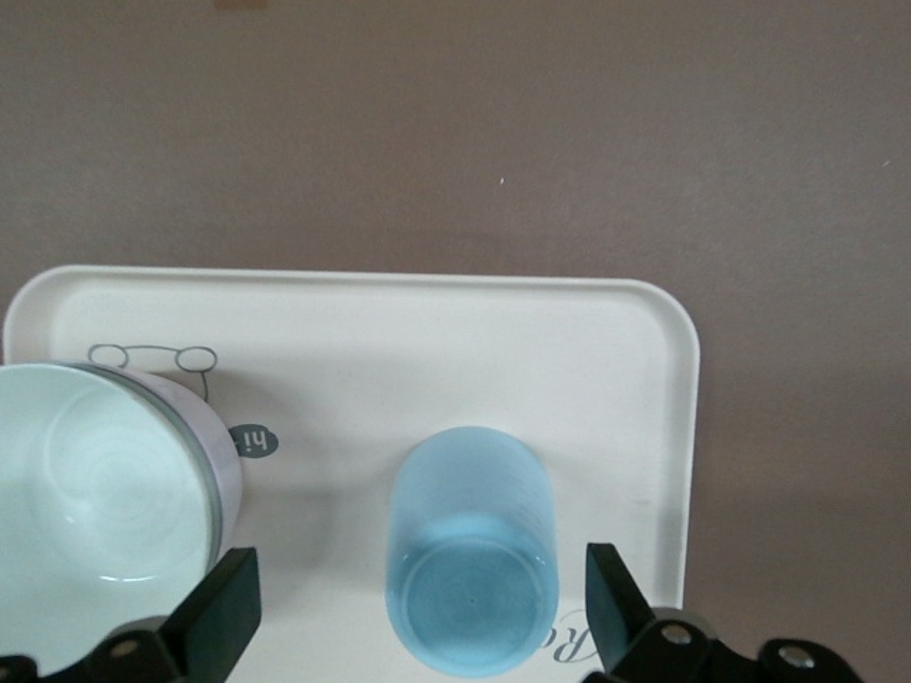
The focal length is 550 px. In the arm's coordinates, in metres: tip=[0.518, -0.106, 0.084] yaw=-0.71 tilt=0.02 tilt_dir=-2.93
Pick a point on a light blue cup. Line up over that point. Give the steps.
Light blue cup: pixel (471, 548)
Going straight down, the gripper lands at: (425, 556)
Error right in the picture ≈ 0.014 m
Error up in the picture ≈ 0.003 m
Picture right, in the arm's axes = (cos(yaw), sin(yaw)) = (cos(-0.71), sin(-0.71)) = (0.758, -0.652)
Picture up, in the arm's axes = (-sin(yaw), cos(yaw)) = (0.652, 0.758)
Move = error right × picture right + error up × picture up = 0.014 × (0.758, -0.652) + 0.003 × (0.652, 0.758) = (0.013, -0.007) m
Goal = tip + move = (0.518, -0.106) + (0.013, -0.007) = (0.531, -0.113) m
Distance to move = √(0.013² + (-0.007)²) = 0.015 m
Already lined up (within 0.02 m)? 0.015 < 0.02, so yes
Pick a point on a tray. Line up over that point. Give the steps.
Tray: pixel (426, 329)
Going straight down, the gripper lands at: (425, 556)
Error right in the picture ≈ -0.005 m
Error up in the picture ≈ 0.061 m
Picture right, in the arm's axes = (cos(yaw), sin(yaw)) = (cos(-0.71), sin(-0.71)) = (0.758, -0.652)
Picture up, in the arm's axes = (-sin(yaw), cos(yaw)) = (0.652, 0.758)
Move = error right × picture right + error up × picture up = -0.005 × (0.758, -0.652) + 0.061 × (0.652, 0.758) = (0.036, 0.049) m
Goal = tip + move = (0.518, -0.106) + (0.036, 0.049) = (0.554, -0.057) m
Distance to move = √(0.036² + 0.049²) = 0.061 m
Already lined up (within 0.02 m)? 0.061 ≥ 0.02, so no
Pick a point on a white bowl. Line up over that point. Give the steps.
White bowl: pixel (101, 490)
Going straight down, the gripper lands at: (425, 556)
Error right in the picture ≈ -0.149 m
Error up in the picture ≈ -0.006 m (as if seen from straight overhead; perspective puts the point's pixel above the landing spot)
Picture right, in the arm's axes = (cos(yaw), sin(yaw)) = (cos(-0.71), sin(-0.71)) = (0.758, -0.652)
Picture up, in the arm's axes = (-sin(yaw), cos(yaw)) = (0.652, 0.758)
Move = error right × picture right + error up × picture up = -0.149 × (0.758, -0.652) + (-0.006) × (0.652, 0.758) = (-0.117, 0.093) m
Goal = tip + move = (0.518, -0.106) + (-0.117, 0.093) = (0.401, -0.013) m
Distance to move = √((-0.117)² + 0.093²) = 0.149 m
Already lined up (within 0.02 m)? 0.149 ≥ 0.02, so no
